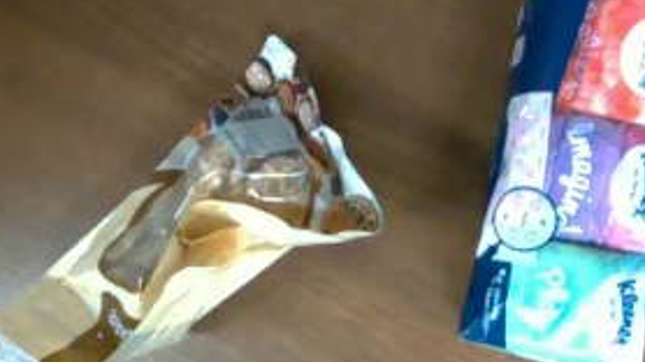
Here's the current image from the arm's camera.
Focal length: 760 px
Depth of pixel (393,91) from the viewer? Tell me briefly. In camera coordinates, pixel (393,91) has a depth of 16.1 inches.
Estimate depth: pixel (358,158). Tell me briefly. From the lens, pixel (358,158) is about 16.2 inches away.
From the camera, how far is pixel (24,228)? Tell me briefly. The distance between the lens and pixel (24,228) is 17.8 inches.
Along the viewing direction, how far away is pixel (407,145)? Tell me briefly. Pixel (407,145) lies at roughly 16.0 inches from the camera.
